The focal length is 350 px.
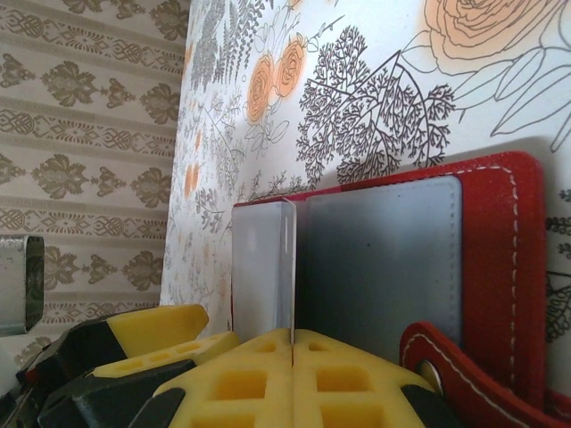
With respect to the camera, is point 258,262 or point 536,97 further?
point 258,262

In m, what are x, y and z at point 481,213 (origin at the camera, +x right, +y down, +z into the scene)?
(0.038, 0.000, 0.068)

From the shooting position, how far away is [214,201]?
27.7cm

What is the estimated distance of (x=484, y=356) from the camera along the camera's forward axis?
0.216 feet

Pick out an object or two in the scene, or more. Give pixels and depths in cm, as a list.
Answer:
- thin pale sheet (263, 268): 14.1 cm

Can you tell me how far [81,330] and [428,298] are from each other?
0.211 m

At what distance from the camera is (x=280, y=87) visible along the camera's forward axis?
0.177 meters

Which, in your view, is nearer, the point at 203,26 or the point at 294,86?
the point at 294,86

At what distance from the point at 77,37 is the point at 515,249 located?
2.132 ft

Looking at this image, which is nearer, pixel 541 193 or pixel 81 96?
pixel 541 193

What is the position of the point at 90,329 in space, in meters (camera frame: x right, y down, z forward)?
(-0.121, 0.071, 0.212)

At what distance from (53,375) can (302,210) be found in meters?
0.147

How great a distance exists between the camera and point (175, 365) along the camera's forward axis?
12.7cm

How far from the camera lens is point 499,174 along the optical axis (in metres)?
0.065

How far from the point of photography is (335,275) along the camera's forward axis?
0.110 meters

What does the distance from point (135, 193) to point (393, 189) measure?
0.564 metres

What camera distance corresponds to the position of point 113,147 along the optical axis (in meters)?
0.559

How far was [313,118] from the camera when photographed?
0.468 ft
